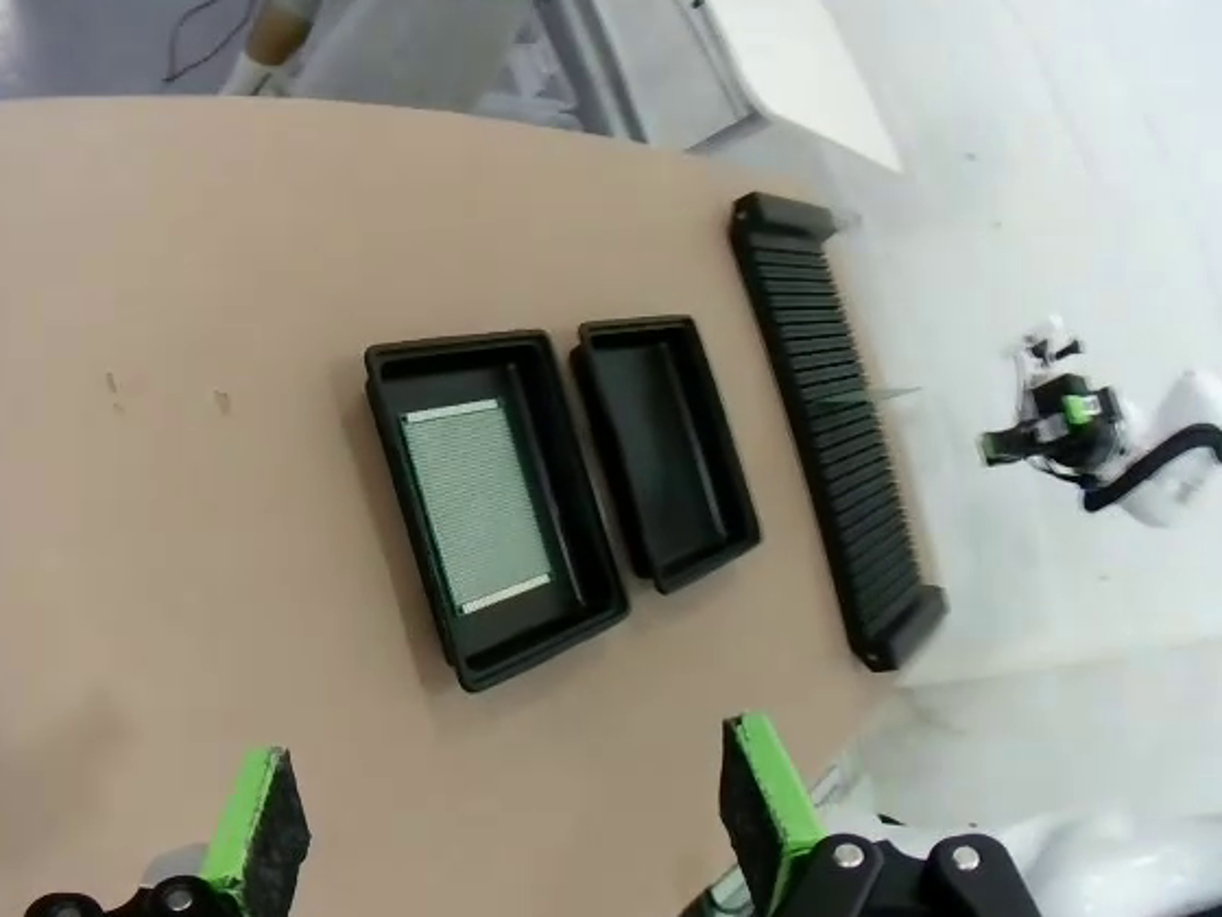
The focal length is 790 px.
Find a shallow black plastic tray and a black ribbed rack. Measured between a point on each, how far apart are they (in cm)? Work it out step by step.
Shallow black plastic tray: pixel (660, 431), depth ~ 58.6 cm
Black ribbed rack: pixel (889, 608), depth ~ 75.3 cm
Gap across the image ~ 31.5 cm
Depth gap = 75.3 - 58.6 = 16.7 cm
Total distance = sqrt(gap across the image**2 + depth gap**2) = sqrt(31.5**2 + 16.7**2) = 35.7 cm
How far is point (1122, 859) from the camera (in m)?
0.602
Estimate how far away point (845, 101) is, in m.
1.139
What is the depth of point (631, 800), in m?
0.501
